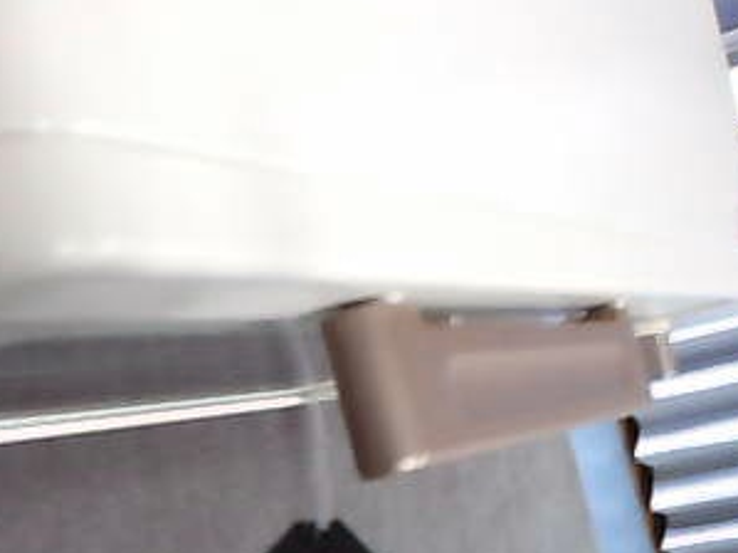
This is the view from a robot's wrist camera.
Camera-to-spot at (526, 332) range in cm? about 21.4 cm
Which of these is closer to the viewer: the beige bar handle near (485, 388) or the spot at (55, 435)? the beige bar handle near (485, 388)
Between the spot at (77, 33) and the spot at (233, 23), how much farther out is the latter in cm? about 2.4 cm
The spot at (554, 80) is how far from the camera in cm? about 22.7 cm
